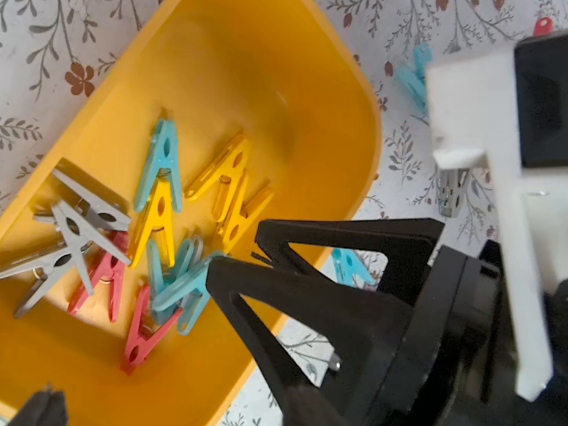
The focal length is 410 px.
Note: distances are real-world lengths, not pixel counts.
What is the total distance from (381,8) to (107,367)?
1.035ft

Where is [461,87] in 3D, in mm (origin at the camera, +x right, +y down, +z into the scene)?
(42, -30, 114)

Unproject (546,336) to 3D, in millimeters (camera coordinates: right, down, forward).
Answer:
(63, 28, 125)

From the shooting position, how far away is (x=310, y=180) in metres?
0.294

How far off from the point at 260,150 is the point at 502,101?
0.630ft

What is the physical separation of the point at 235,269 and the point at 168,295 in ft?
0.366

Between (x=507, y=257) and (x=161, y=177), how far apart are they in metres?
0.180

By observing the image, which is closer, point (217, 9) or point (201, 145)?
point (217, 9)

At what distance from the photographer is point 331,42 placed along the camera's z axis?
229mm

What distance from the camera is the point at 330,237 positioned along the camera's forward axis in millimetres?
192

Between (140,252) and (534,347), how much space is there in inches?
7.41

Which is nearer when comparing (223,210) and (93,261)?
(93,261)

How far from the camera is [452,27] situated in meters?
0.387

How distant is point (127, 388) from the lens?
25.4 cm

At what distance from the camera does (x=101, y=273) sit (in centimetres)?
22.7

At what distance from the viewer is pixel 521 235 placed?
0.114 meters

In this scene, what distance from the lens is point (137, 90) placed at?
0.741ft

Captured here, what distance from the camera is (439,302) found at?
0.150 m

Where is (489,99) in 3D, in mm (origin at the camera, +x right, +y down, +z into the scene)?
(47, -26, 111)

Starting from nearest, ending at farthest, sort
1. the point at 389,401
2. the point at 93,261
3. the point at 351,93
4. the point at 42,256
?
1. the point at 389,401
2. the point at 42,256
3. the point at 93,261
4. the point at 351,93

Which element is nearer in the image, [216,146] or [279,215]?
[216,146]

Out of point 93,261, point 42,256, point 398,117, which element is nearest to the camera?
point 42,256
